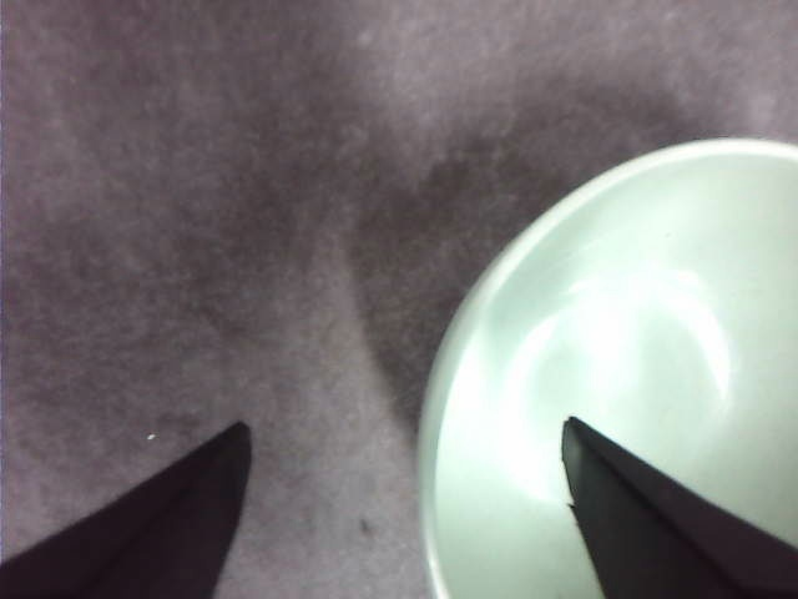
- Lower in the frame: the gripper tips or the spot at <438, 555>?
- The spot at <438, 555>.
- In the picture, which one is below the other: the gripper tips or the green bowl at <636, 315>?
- The gripper tips.
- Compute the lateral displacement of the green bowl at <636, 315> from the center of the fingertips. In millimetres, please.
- 64 mm right.
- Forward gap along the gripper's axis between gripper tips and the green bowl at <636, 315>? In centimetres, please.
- Approx. 4.5 cm.
